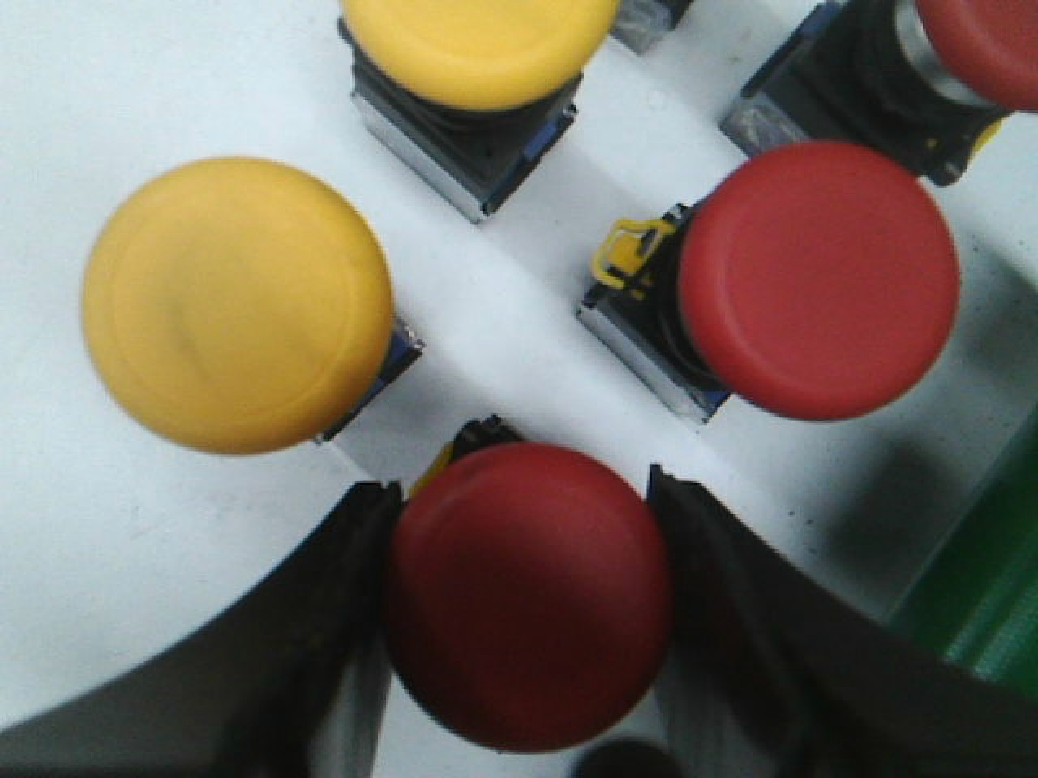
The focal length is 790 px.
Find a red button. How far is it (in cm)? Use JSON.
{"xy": [819, 274], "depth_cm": 10.7}
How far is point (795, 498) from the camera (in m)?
0.18
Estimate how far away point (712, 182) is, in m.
0.18
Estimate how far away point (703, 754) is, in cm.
9.4
